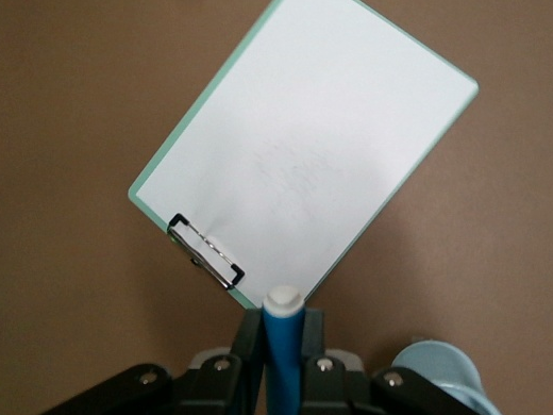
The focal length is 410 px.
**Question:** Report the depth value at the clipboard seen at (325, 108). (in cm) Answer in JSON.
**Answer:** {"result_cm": 41}

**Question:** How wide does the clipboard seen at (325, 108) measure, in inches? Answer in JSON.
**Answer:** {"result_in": 12}

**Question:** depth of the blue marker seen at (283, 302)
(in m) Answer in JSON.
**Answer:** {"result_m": 0.15}

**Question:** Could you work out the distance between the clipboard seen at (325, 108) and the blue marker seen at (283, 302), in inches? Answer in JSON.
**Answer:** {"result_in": 11}

